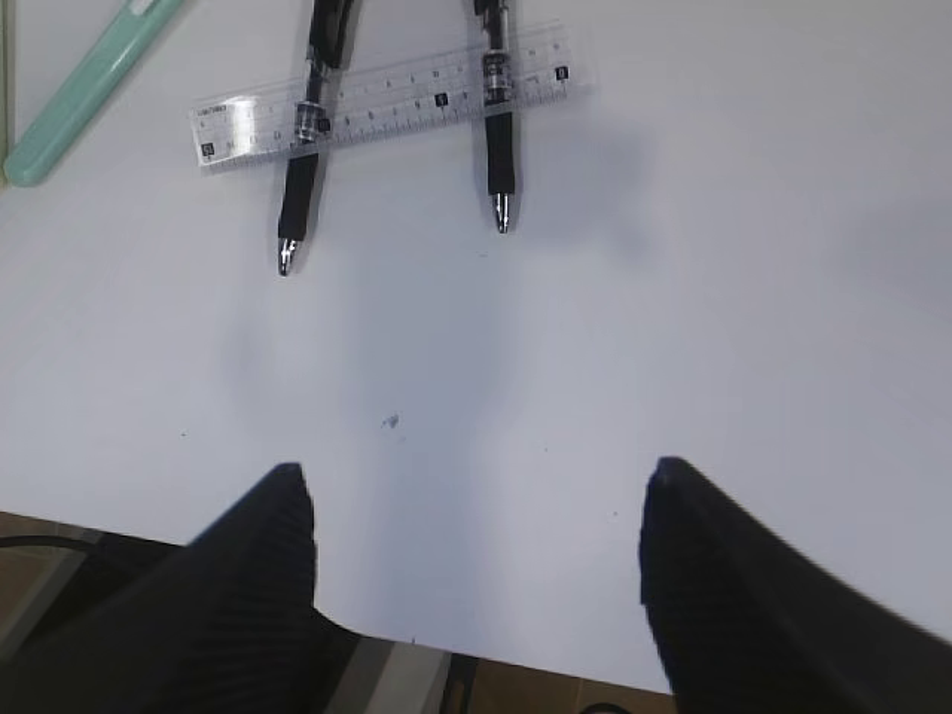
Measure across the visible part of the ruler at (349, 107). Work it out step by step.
Actual size ≈ 16.4 cm
Opposite edges: (193, 142), (578, 57)
Size in pixels = √((578 - 193)² + (142 - 57)²) = 394 px
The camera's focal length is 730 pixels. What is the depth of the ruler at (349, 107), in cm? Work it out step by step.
Distance = focal length × actual size / size in pixels = 730 × 16.4 / 394 = 30.4 cm
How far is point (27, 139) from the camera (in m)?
0.32
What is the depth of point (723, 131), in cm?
30.4
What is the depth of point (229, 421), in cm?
32.7
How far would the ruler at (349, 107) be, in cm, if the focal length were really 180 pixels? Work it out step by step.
Distance = focal length × actual size / size in pixels = 180 × 16.4 / 394 = 7.5 cm
